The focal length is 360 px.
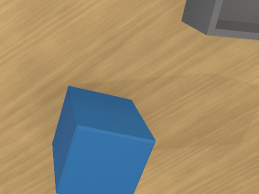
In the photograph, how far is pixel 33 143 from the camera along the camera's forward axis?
0.702 ft

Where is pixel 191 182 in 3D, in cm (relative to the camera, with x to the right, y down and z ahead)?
(4.3, 6.0, 25.4)

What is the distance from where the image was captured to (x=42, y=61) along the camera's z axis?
196 millimetres

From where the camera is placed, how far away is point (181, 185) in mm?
253

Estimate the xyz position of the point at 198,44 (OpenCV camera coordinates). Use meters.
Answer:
(0.038, -0.030, 0.214)

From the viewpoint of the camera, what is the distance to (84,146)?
0.16 meters

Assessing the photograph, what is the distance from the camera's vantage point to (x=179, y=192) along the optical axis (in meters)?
0.26

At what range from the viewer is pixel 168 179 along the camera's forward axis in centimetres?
24.8

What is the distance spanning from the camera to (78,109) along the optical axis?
17.6cm

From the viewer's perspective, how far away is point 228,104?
23.4cm

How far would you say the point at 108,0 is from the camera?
0.19 m
